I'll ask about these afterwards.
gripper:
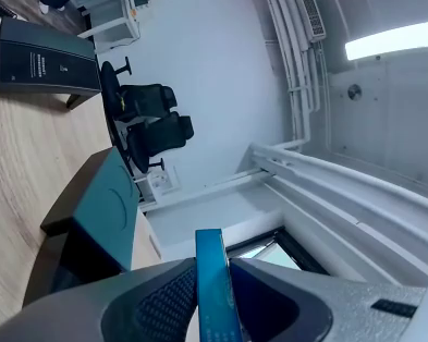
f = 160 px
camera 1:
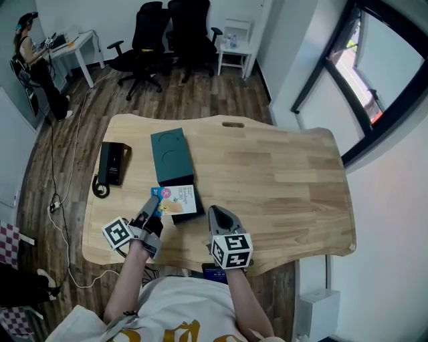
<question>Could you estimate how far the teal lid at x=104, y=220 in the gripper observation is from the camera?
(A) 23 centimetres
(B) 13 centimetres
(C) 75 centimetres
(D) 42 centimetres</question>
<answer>A</answer>
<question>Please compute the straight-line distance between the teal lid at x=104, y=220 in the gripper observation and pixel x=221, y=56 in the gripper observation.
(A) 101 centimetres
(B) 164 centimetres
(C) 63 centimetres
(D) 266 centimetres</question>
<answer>D</answer>
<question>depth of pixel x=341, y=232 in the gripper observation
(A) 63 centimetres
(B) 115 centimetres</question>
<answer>B</answer>
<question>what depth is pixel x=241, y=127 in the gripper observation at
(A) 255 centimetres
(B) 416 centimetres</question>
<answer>A</answer>
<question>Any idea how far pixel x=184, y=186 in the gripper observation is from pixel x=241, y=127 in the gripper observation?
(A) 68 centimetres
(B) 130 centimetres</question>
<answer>B</answer>
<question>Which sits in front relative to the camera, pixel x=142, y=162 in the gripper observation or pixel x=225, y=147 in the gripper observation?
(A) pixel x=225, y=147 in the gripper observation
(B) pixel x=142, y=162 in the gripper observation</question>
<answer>B</answer>
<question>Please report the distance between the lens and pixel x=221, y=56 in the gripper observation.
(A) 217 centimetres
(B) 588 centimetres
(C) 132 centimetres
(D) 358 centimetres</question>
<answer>A</answer>
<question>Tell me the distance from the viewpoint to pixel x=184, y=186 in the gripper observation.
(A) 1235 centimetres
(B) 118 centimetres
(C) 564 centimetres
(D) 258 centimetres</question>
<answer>D</answer>
